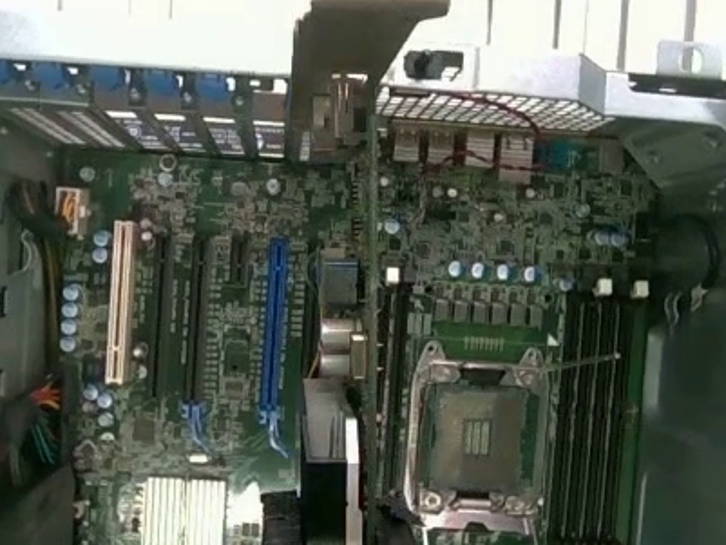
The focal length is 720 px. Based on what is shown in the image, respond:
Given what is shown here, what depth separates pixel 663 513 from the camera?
0.38 metres

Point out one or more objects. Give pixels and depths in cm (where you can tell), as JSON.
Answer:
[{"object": "open processor socket", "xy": [475, 440], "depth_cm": 39.5}, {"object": "gpu", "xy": [348, 399]}, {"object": "green motherboard", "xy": [484, 254], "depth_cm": 39.7}]

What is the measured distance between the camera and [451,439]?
393 millimetres

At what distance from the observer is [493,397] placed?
0.40 metres

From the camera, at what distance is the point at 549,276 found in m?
0.40

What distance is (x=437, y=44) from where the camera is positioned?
24.3cm

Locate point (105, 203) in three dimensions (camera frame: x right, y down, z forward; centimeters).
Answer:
(-13.8, -3.7, 37.4)

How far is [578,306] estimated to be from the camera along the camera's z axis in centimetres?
40.1

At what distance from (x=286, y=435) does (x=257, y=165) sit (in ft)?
0.48

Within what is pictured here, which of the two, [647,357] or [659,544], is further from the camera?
[647,357]

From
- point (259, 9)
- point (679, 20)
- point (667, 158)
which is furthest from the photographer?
point (679, 20)

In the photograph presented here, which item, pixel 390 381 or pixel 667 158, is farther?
pixel 390 381

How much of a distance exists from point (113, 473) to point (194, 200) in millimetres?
155

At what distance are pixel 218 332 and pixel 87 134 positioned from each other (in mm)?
122

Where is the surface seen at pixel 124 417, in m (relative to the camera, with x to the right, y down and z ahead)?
(-0.129, 0.078, 0.373)

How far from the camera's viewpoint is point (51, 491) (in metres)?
0.32

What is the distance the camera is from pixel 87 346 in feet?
1.21

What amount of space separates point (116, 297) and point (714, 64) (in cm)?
28.5
